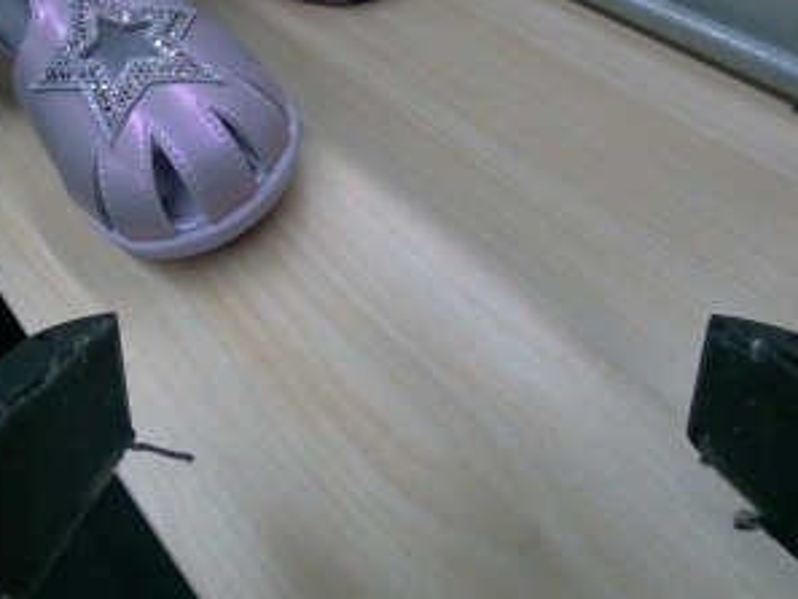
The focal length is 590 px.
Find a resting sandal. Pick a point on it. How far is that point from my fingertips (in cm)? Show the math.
Where the fingertips would meet: at (402, 331), depth ≈ 11.2 cm
Resting sandal: at (165, 119), depth ≈ 14.1 cm
Ahead = object depth - fingertip depth = 14.1 - 11.2 = 2.9 cm
Right of the fingertips ≈ -5.5 cm
Down from the fingertips ≈ -5.0 cm
Distance = sqrt(ahead^2 + right^2 + down^2) = sqrt(2.9^2 + (-5.5)^2 + (-5.0)^2) = 8.0 cm
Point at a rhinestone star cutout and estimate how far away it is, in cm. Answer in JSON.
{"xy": [170, 63], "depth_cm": 14.7}
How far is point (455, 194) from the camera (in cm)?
17.4
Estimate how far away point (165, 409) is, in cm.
14.9
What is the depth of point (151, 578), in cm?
13.1
